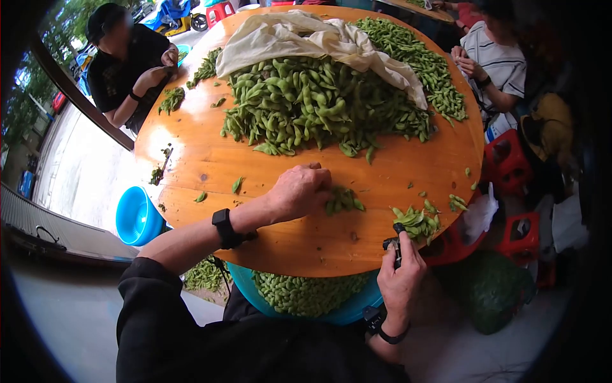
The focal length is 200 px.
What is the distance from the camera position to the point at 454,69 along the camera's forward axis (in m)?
0.506

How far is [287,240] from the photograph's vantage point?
0.341 m

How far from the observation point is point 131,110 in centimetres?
54.8

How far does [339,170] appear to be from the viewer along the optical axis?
0.380 m

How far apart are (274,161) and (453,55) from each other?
0.887 meters

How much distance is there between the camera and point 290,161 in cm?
39.4

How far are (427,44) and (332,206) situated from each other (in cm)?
82.8

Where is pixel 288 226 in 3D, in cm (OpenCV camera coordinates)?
(-1.3, 8.2, 34.8)

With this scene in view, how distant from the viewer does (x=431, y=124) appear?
15.72 inches

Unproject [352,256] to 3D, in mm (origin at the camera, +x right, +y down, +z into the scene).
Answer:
(101, 136, 321)

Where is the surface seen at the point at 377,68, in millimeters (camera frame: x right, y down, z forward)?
(163, -225, 319)

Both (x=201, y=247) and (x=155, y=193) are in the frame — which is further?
(x=155, y=193)

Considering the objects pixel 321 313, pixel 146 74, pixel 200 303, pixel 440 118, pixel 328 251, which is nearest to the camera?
pixel 328 251

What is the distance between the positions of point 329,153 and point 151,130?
1.730 ft

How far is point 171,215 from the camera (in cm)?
36.9

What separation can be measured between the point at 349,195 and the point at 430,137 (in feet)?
0.892

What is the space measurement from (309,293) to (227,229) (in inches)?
10.19

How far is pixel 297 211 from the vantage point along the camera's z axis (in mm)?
280

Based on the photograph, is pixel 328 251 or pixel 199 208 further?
pixel 199 208

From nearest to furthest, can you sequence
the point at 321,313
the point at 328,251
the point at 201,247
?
the point at 201,247
the point at 328,251
the point at 321,313

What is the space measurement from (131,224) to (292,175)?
137.7 cm

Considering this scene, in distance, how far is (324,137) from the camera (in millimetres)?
390
